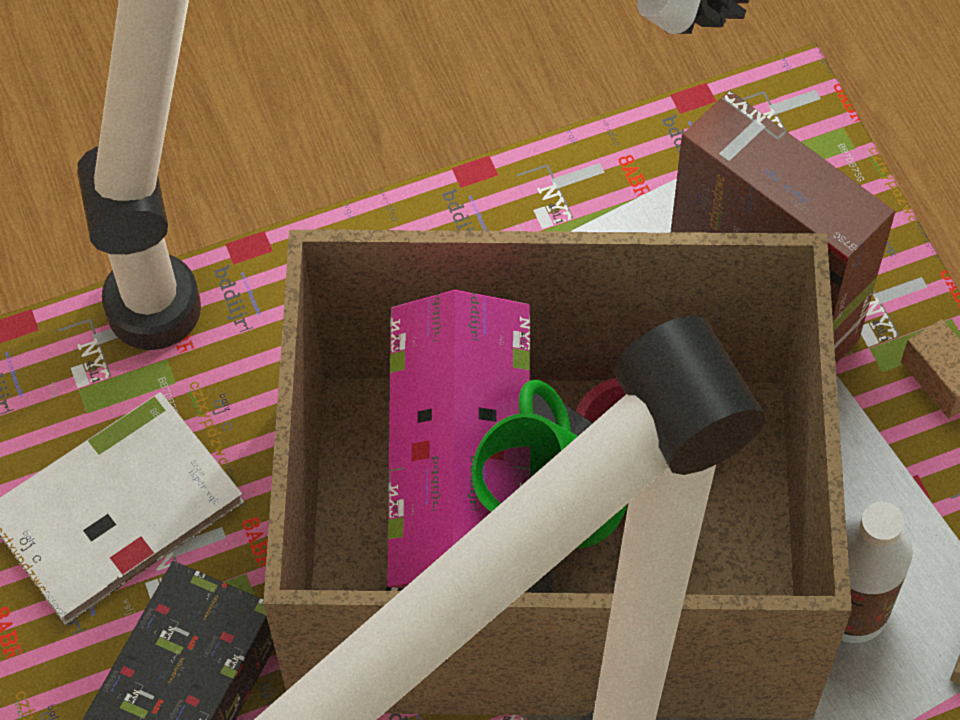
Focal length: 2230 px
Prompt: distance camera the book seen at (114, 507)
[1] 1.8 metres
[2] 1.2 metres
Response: [1]

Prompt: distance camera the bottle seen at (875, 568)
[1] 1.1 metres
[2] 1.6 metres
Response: [2]

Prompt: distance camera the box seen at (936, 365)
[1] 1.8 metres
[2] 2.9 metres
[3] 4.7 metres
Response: [1]

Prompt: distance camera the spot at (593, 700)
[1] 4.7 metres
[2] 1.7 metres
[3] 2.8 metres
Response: [2]

